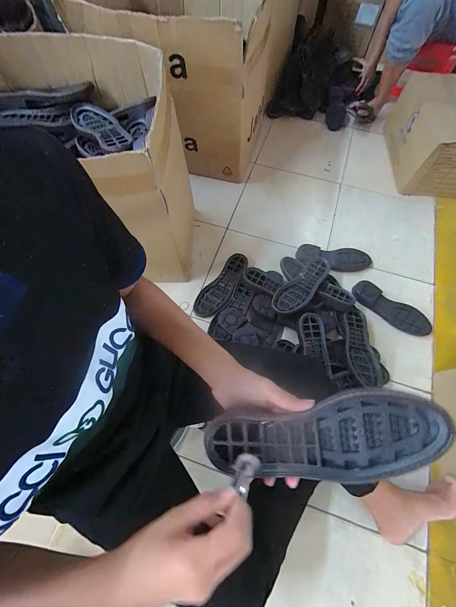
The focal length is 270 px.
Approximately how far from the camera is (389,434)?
30.2 cm

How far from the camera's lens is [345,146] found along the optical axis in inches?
51.53

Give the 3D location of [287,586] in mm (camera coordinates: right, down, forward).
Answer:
(145, 692, 648)

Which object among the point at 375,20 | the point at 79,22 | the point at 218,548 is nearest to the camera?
the point at 218,548

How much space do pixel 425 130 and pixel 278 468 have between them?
1.39 meters

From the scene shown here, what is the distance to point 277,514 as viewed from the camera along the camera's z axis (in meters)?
0.62

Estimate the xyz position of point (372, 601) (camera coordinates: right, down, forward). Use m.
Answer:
(0.347, 0.717, 0.638)

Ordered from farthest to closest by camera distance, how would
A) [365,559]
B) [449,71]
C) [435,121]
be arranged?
1. [449,71]
2. [435,121]
3. [365,559]

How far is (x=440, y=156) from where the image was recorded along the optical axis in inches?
38.66

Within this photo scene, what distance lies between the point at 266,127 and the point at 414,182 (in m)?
0.71

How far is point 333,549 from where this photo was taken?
677mm

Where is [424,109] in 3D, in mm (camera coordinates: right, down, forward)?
(755, -747, 1022)

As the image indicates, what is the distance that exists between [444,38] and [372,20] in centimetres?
48.2

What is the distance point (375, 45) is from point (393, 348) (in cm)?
144.8

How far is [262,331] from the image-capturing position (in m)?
0.87

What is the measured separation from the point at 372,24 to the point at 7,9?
1771 mm

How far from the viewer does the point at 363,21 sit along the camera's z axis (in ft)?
4.45

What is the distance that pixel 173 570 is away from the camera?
0.738 feet

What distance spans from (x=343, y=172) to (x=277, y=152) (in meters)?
0.33

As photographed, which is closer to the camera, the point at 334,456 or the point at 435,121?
the point at 334,456

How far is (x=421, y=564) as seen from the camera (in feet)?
2.18

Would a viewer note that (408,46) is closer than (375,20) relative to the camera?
Yes
